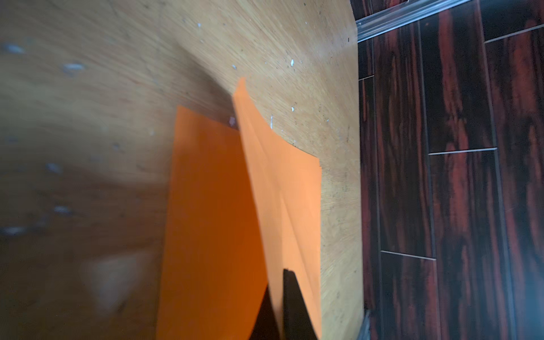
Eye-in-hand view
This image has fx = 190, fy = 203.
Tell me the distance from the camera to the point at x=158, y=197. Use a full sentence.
The distance between the camera and the point at x=158, y=197 comes out to 81mm.
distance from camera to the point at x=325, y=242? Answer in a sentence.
Along the camera's viewing axis, the point at x=325, y=242 is 256mm out.
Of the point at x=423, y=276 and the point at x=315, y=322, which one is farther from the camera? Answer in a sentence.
Ranking the point at x=315, y=322 and the point at x=423, y=276 by depth, the farther comes out as the point at x=423, y=276.
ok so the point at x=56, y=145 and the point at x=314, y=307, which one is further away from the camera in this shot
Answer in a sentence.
Of the point at x=56, y=145 and the point at x=314, y=307, the one sitting further away is the point at x=314, y=307.
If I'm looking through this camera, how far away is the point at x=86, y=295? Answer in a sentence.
From where the picture was taken, the point at x=86, y=295 is about 63mm away.
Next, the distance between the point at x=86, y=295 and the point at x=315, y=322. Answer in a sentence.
The direct distance between the point at x=86, y=295 and the point at x=315, y=322 works out to 224mm.
